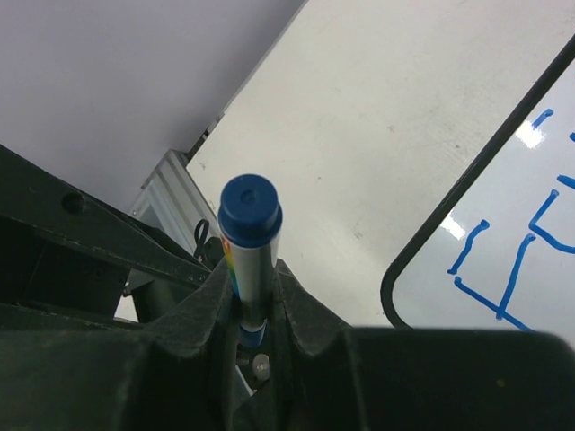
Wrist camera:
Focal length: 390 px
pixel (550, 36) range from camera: 36 cm
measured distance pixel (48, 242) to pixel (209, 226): 41 cm
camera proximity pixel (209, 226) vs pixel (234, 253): pixel (234, 253)
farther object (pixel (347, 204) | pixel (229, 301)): pixel (347, 204)
